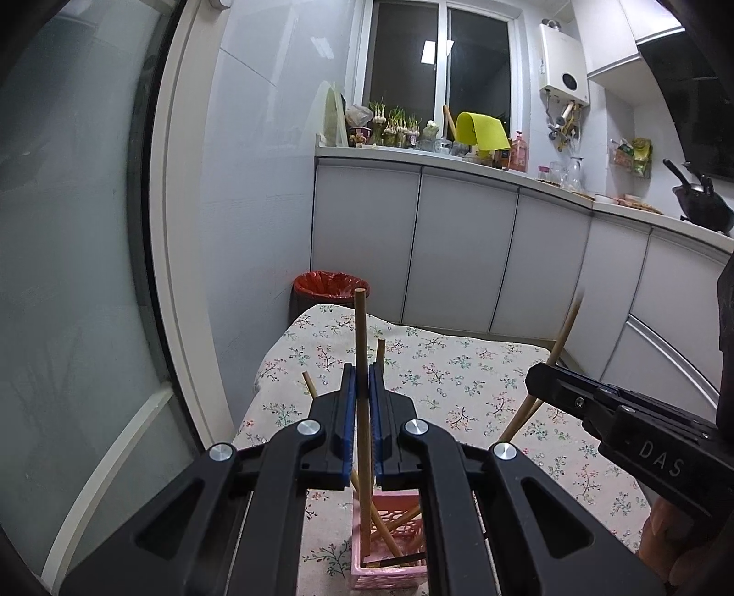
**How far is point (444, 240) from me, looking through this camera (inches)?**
40.5

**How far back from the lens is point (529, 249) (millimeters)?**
994

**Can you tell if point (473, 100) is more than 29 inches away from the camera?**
Yes

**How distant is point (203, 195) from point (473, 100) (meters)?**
1.725

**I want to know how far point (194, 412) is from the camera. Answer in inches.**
9.9

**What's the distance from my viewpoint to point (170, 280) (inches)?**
8.1

